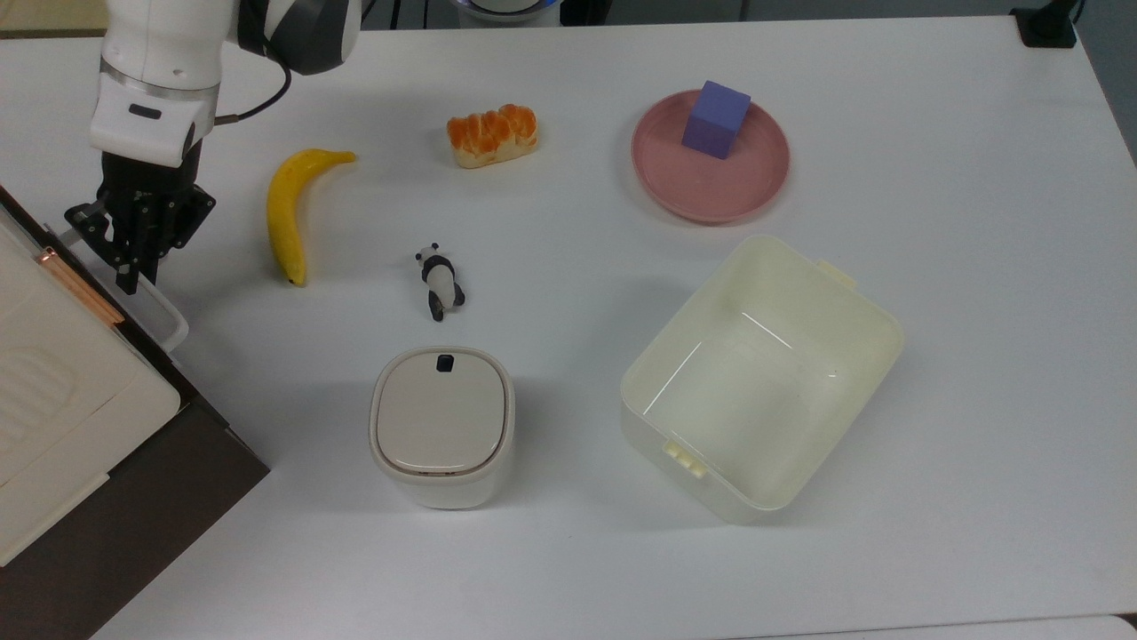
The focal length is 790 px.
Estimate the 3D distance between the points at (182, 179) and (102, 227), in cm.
7.9
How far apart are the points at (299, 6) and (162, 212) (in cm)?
22.3
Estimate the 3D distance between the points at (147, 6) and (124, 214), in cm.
19.4
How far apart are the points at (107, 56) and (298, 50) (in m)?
0.143
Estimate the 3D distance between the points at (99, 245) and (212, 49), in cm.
20.3
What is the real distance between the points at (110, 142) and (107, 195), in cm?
10.9
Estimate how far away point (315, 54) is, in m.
0.675
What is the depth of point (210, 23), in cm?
59.1
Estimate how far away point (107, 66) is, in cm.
60.0
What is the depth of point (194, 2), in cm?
57.2
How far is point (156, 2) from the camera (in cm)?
56.3
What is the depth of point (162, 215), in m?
0.712
